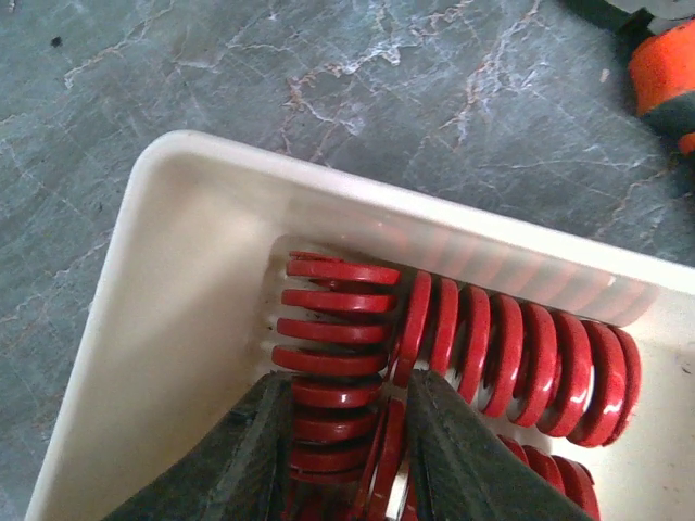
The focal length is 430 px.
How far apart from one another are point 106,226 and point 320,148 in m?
0.076

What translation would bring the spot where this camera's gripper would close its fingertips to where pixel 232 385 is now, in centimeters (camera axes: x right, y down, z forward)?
(-3.7, 0.3, 3.2)

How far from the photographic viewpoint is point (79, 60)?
14.4 cm

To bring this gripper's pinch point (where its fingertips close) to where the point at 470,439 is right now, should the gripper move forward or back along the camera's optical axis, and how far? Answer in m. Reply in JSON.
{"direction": "back", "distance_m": 0.030}

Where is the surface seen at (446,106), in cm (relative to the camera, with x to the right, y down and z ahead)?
(2.8, -4.9, 12.9)

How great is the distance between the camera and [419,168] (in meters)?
0.129

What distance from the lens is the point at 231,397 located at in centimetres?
12.8

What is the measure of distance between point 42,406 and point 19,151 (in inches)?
3.44

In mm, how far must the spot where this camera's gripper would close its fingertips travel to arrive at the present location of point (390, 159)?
75

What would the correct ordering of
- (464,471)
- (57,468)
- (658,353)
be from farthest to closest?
1. (658,353)
2. (57,468)
3. (464,471)

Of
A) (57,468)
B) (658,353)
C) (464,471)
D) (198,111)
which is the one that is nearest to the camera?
(464,471)

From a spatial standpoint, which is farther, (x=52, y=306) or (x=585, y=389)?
(x=52, y=306)

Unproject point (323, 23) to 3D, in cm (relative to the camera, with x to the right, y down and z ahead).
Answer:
(-1.0, -7.8, 13.5)

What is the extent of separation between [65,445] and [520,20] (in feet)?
0.531

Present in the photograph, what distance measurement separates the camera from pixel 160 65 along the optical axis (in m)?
0.141

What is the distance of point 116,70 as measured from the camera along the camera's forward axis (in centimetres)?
14.3

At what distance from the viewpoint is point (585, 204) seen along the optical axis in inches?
4.84

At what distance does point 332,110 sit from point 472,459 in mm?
108

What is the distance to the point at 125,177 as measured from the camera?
0.458 ft

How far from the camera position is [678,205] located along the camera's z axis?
12.0 centimetres

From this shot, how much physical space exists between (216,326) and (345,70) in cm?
8.8

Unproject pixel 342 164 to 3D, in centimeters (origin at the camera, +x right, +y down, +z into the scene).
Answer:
(-0.4, -3.1, 13.2)

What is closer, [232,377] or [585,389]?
[585,389]

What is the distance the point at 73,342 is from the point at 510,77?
0.163 meters

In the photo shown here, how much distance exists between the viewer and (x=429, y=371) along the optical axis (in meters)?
0.091

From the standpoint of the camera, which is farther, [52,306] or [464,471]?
[52,306]

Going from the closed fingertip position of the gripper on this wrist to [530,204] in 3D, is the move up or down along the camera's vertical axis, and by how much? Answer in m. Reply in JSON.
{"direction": "up", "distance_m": 0.051}
